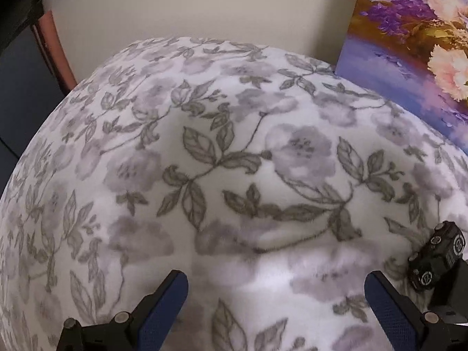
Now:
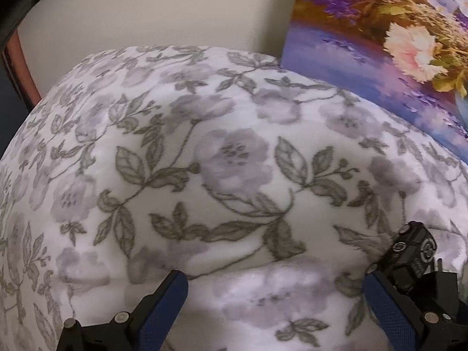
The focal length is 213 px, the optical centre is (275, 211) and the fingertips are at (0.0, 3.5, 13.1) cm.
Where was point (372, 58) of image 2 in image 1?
[417, 74]
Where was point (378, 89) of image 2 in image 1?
[419, 103]
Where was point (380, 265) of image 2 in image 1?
[420, 254]
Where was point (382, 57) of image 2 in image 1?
[426, 74]
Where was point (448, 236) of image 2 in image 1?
out of view
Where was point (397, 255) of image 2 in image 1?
[434, 247]
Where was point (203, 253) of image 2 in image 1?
[274, 230]
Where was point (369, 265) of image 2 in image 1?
[411, 253]
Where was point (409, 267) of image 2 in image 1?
[444, 257]
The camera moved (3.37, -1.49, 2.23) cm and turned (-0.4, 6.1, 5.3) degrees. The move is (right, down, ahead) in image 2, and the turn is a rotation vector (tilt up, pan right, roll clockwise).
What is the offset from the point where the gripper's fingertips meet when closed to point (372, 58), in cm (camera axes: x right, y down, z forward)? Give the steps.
Match in image 1: (417, 74)
Lens distortion: too large to triangulate
Depth ≈ 18.6 cm
Right of the camera ≈ 11.7 cm
Down from the camera ≈ -18.5 cm
Offset = (right, down, depth) − fingertips = (11.7, -18.5, 18.6) − (0.0, 3.5, 13.1) = (11.7, -22.0, 5.5) cm
Between the fingers? no
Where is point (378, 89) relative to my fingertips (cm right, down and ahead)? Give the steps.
Match in image 1: (419, 103)
Lens distortion: too large to triangulate
Depth ≈ 21.7 cm
Right of the camera ≈ 13.2 cm
Down from the camera ≈ -15.7 cm
Offset = (right, down, depth) − fingertips = (13.2, -15.7, 21.7) − (0.0, 3.5, 13.1) = (13.2, -19.2, 8.6) cm
Between the fingers? no
